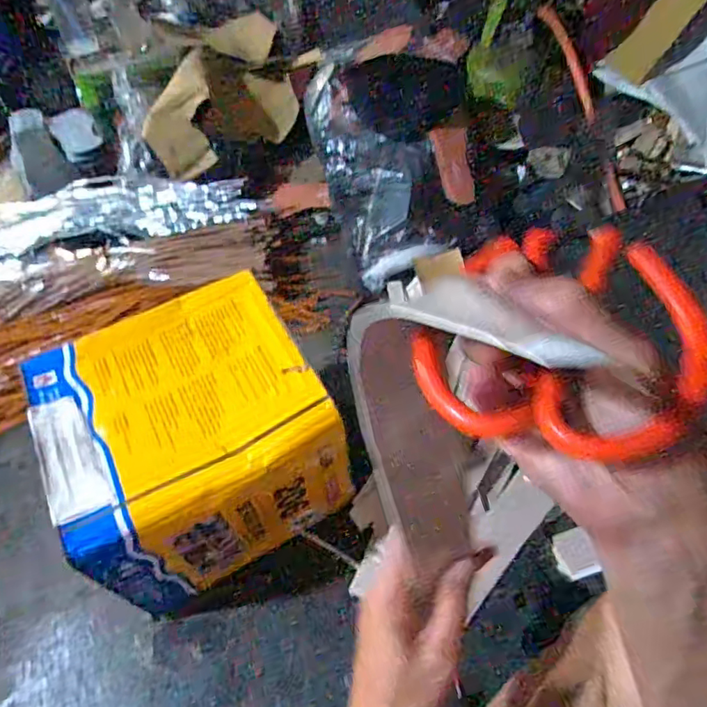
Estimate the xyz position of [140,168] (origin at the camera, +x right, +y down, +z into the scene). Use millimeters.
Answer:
(-405, -354, 1026)

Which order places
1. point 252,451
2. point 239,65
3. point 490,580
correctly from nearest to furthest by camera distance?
point 252,451, point 490,580, point 239,65

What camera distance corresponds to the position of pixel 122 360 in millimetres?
567

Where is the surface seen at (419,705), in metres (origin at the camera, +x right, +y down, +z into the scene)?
(0.041, 0.215, 0.338)

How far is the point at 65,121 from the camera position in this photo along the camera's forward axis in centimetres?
118.3

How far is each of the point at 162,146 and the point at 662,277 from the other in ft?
3.208

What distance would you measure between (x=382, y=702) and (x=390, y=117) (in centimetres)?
91.3

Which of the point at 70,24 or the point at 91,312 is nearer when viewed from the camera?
the point at 91,312

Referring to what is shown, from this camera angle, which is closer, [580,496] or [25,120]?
[580,496]

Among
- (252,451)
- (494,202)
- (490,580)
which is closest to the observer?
(252,451)

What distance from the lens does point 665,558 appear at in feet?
0.709

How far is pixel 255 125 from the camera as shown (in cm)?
111.4

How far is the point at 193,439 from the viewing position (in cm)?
51.5

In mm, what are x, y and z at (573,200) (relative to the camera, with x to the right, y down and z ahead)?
(327, -227, 789)

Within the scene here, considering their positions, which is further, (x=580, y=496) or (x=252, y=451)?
(x=252, y=451)

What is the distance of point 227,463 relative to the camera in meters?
0.495

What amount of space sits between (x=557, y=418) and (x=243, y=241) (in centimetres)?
83.0

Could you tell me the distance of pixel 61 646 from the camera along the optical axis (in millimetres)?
622

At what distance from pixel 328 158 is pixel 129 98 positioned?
379mm

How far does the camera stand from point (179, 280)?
950 millimetres

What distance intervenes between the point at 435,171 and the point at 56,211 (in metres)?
0.750

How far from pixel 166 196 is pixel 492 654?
916 millimetres

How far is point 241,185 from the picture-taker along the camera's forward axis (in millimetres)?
1011
